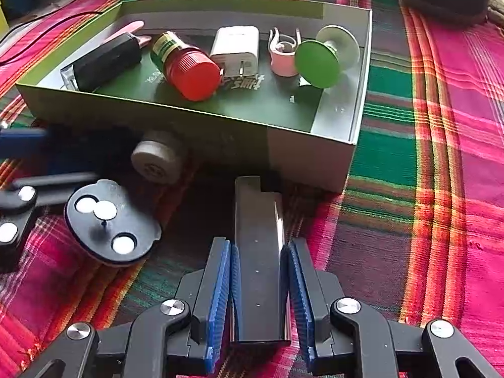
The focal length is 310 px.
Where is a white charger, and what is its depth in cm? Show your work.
Position in the image: (233, 52)
Edge pixels: (211, 52), (258, 52)
Span in pixels = 258 − 211 = 47 px
Actual span ≈ 3.2 cm
Depth = focal length × actual span / span in pixels = 310 × 3.2 / 47 = 21.1 cm
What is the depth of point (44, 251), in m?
0.134
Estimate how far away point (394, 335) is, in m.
0.068
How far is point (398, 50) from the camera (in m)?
0.234
